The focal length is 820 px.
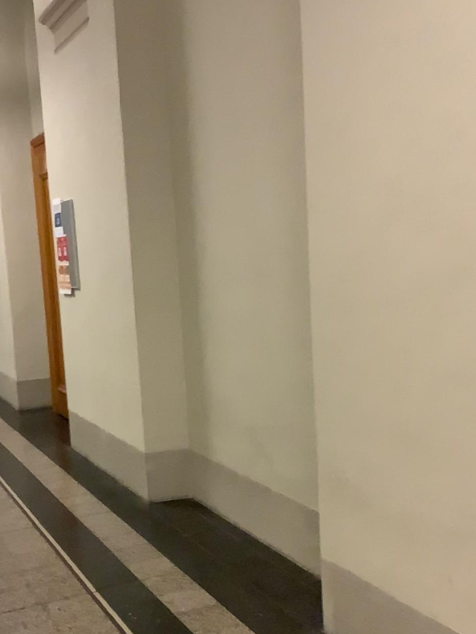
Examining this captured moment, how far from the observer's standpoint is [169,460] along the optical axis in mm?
4625

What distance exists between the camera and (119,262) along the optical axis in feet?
15.6

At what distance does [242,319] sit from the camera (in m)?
3.98

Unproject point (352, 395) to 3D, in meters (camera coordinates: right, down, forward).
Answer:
(0.38, 0.26, 2.76)

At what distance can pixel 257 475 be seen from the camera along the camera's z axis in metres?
3.97

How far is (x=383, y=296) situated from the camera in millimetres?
2559

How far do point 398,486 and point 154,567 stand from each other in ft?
5.09

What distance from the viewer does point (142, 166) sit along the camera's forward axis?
14.9 ft

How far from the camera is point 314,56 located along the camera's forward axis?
109 inches

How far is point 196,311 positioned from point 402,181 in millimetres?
2198

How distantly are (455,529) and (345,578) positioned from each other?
676mm

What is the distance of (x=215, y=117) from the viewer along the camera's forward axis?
4.11 m

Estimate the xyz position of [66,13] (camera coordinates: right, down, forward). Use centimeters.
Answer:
(-104, -182, 495)

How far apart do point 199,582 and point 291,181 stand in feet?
5.81

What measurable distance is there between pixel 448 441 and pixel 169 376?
8.10 ft

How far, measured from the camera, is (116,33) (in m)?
4.56

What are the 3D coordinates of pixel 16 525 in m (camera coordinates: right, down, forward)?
(-1.19, 1.12, 4.28)
